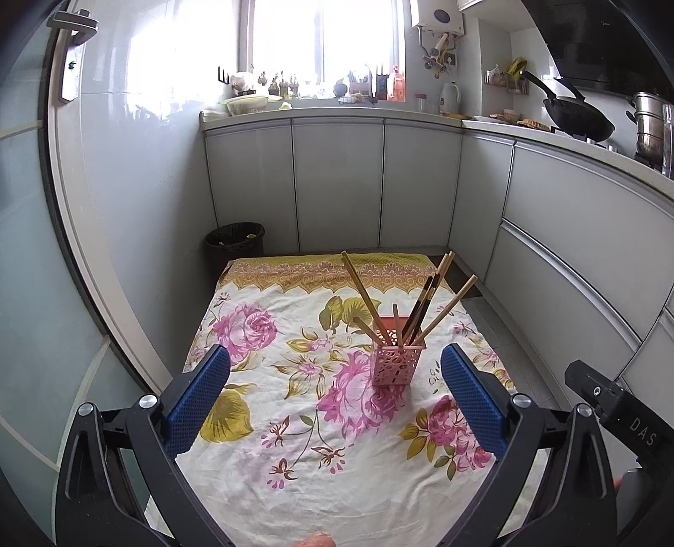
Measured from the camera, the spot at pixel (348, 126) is 0.987 metres away.
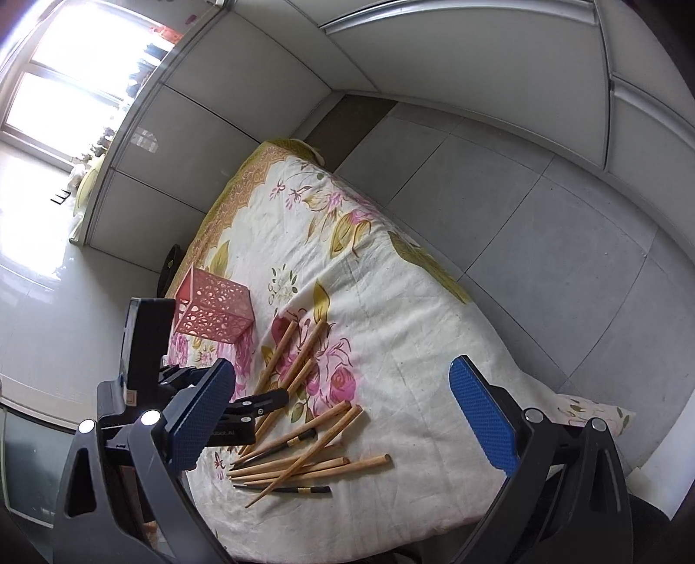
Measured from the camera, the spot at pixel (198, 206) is 1.048 metres away.
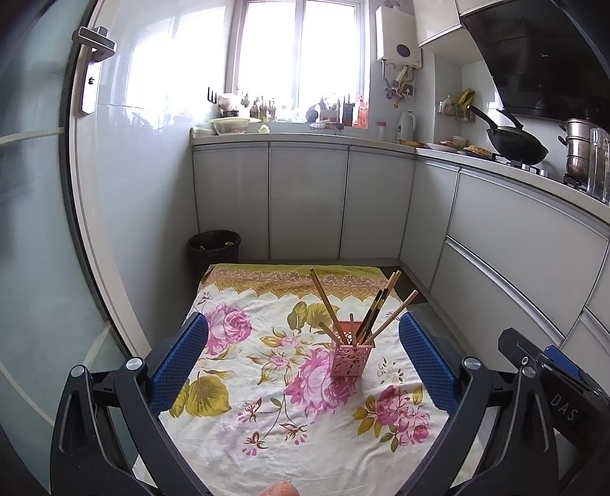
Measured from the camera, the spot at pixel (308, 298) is 0.670 metres away.
